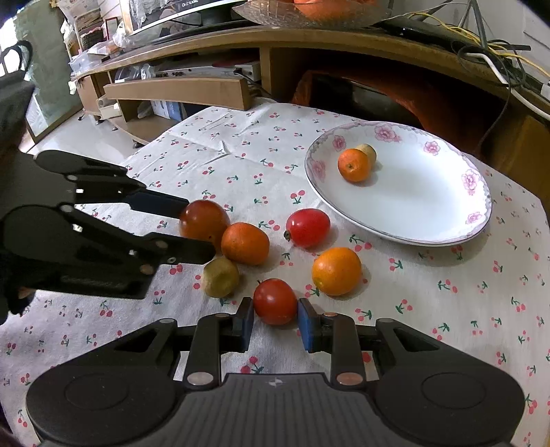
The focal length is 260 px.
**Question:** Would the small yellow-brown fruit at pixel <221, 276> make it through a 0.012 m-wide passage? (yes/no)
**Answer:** No

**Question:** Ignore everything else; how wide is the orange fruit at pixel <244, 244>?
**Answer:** Roughly 0.035 m

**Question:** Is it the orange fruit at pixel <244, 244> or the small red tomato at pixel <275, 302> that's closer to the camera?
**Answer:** The small red tomato

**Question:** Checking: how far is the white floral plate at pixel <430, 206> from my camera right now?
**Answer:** Roughly 0.208 m

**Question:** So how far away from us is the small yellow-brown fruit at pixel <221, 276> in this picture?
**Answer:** Roughly 0.171 m

